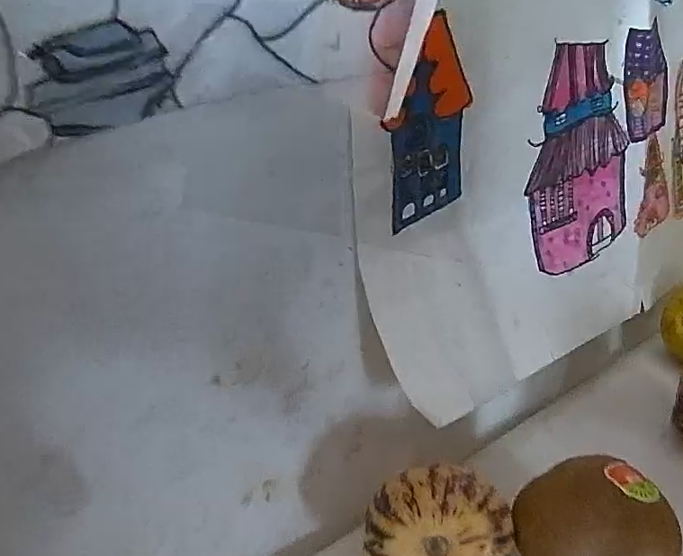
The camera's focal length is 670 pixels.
The range from the camera to point [24, 66] is 6.0 inches.
Comparing how far point [30, 447] and point [669, 465] are from the camera, the farther is point [669, 465].
Relative to the camera, point [597, 100] sits at a depth of 11.8 inches.
Point [345, 525] lies at roughly 10.6 inches from the camera.
The picture puts point [196, 374] at a depth of 8.3 inches.
Seen from the camera, point [589, 508] lies at a depth of 8.0 inches.
Going straight from point [669, 465] to point [196, 374] covers 8.8 inches.
